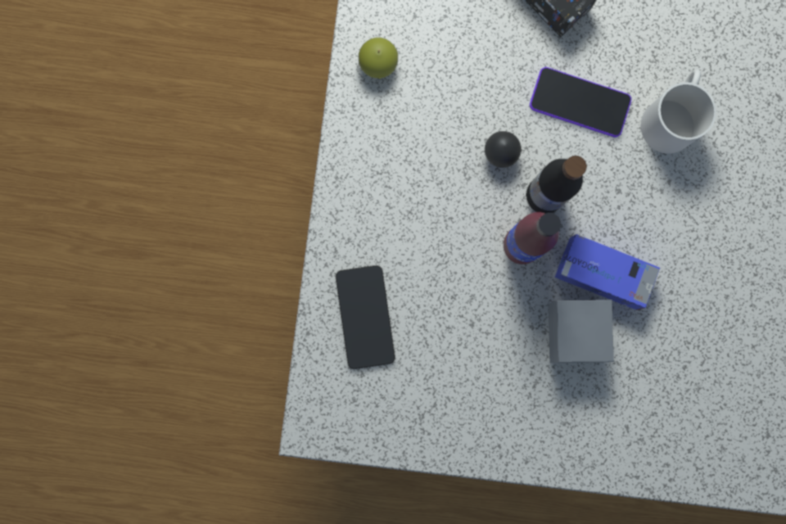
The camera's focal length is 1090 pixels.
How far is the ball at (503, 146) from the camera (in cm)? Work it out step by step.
True span ≈ 5.4 cm
Edge pixels: (503, 131), (503, 167)
Apparent span = 167 − 131 = 36 px
Distance from the camera = focal length × true span / apparent span = 1090 × 5.4 / 36 = 163.5 cm
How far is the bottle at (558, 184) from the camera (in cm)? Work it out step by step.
True span ≈ 5.8 cm
Edge pixels: (543, 169), (572, 198)
Apparent span = √((572 − 543)² + (198 − 169)²) = 41 px
Distance from the camera = focal length × true span / apparent span = 1090 × 5.8 / 41 = 154.2 cm
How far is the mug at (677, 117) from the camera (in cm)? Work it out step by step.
True span ≈ 11.7 cm
Edge pixels: (645, 141), (709, 95)
Apparent span = √((709 − 645)² + (141 − 95)²) = 79 px
Distance from the camera = focal length × true span / apparent span = 1090 × 11.7 / 79 = 161.4 cm
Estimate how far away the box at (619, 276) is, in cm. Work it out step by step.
True span ≈ 14.1 cm
Edge pixels: (563, 254), (651, 289)
Apparent span = √((651 − 563)² + (289 − 254)²) = 95 px
Distance from the camera = focal length × true span / apparent span = 1090 × 14.1 / 95 = 161.8 cm
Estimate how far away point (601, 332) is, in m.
1.598
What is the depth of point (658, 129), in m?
1.631
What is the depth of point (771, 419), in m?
1.667
